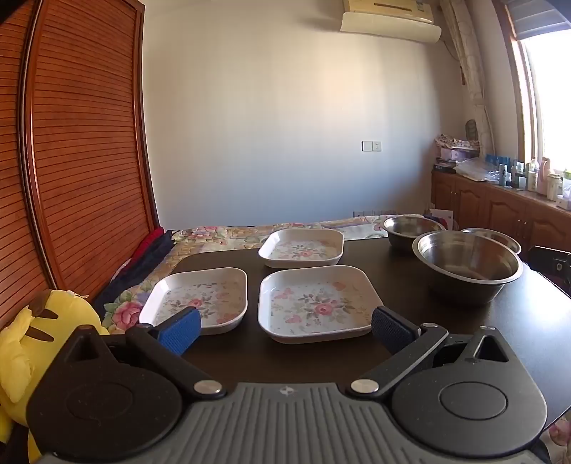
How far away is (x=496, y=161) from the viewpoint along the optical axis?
1.435 metres

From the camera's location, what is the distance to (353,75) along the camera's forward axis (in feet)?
5.777

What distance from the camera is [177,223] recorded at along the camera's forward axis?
2.195 meters

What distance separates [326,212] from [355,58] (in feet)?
4.393

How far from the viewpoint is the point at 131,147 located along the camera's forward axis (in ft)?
3.295

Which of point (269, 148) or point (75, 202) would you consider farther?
point (269, 148)

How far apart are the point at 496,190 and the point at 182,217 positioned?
7.799ft

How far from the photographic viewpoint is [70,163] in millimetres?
616

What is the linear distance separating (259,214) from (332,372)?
2.005m

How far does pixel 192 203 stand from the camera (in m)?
2.135

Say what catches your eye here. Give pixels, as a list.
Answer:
- table (531, 345)

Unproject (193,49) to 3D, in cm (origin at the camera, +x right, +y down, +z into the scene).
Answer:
(-79.6, -167.3, 165.2)

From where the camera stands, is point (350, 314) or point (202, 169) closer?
point (350, 314)

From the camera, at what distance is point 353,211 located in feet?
7.116

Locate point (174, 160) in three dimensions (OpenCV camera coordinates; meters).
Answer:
(-0.956, -0.754, 1.997)

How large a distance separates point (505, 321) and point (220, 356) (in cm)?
35.2

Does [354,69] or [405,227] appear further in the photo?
[354,69]

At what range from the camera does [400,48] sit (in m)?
1.640
